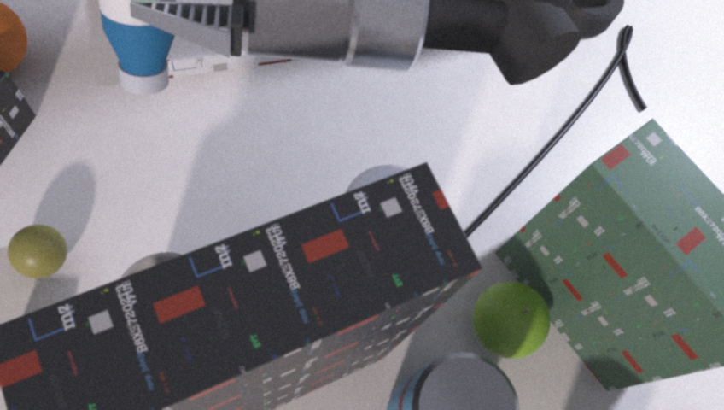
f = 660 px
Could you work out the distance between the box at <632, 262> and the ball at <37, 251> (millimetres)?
432 millimetres
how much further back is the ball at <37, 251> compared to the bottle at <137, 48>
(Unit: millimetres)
119 millimetres
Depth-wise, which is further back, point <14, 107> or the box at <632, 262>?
Point <14, 107>
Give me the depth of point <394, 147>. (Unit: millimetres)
621 millimetres
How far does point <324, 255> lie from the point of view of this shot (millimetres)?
285 millimetres
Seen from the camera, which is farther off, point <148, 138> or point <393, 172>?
Point <148, 138>
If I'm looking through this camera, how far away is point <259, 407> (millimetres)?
449 millimetres
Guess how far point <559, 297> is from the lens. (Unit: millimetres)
542 millimetres
